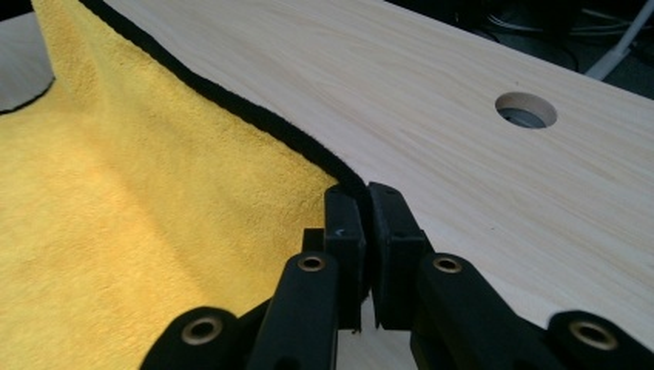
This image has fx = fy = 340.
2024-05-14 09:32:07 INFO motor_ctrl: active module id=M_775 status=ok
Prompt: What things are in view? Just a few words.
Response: Yellow cloth, black gripper, wooden table, cables

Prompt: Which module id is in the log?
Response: The module id in the log is M_775.

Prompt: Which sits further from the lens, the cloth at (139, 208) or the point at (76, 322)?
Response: The cloth at (139, 208) is the farther one.

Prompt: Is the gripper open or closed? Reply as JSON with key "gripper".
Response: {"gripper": "closed"}

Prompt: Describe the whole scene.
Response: A black gripper is pinching the dark edge of a yellow cloth over a light wood-grain table. The cloth fills the left side, and there is a round hole in the tabletop on the right. Some cables can be seen in the dark area beyond the table.

